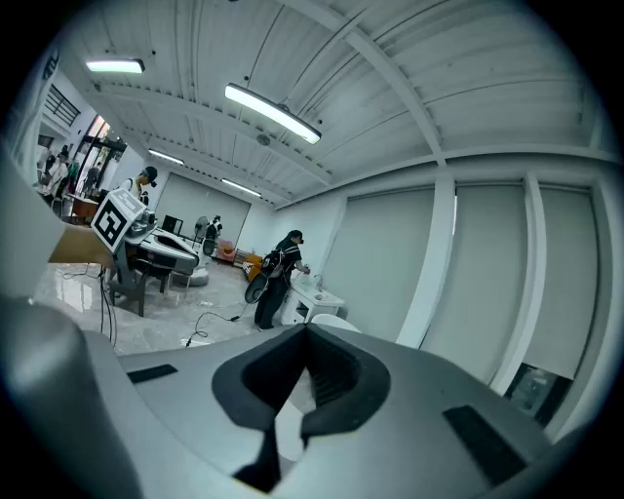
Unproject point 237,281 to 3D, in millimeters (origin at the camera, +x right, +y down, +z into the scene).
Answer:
(-1983, 821, 3727)

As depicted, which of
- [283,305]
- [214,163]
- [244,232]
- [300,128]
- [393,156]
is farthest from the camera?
[244,232]

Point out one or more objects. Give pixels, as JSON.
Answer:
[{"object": "mat", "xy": [290, 430]}]

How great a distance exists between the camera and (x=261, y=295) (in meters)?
2.030

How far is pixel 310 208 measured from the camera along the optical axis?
3533 mm

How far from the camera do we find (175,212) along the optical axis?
3.890 meters

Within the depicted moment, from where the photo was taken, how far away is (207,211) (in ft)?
14.336

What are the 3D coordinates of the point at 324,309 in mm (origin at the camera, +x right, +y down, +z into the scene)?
(170, 726, 1751)

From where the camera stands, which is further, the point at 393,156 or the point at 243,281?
the point at 243,281

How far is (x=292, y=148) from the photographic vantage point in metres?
2.229

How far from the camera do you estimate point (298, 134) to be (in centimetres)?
147.5

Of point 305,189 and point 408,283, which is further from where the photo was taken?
point 305,189

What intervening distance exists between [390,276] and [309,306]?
1049mm

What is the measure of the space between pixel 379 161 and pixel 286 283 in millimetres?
2198

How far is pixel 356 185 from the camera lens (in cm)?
239.0

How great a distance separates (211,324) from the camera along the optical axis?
160.4 centimetres

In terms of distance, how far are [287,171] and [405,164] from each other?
242.3 cm

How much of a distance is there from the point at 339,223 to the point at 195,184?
4.998m
